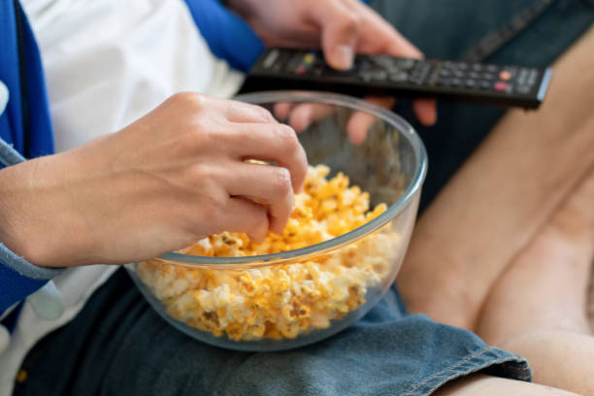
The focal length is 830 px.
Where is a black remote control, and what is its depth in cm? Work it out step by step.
Pixel: (401, 78)
Opposite edges: (249, 72), (546, 86)
Size in pixels = √((546 - 249)² + (86 - 72)²) = 297 px
True size ≈ 22.6 cm
Distance from the camera = focal length × true size / size in pixels = 830 × 22.6 / 297 = 63.2 cm
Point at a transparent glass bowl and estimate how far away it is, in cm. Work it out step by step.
Pixel: (310, 269)
Opposite edges: (205, 342), (414, 132)
Size in pixels = √((414 - 205)² + (342 - 132)²) = 296 px
True size ≈ 17.3 cm
Distance from the camera = focal length × true size / size in pixels = 830 × 17.3 / 296 = 48.5 cm
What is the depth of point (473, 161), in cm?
70.1
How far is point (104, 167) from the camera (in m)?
0.438
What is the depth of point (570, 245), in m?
0.669
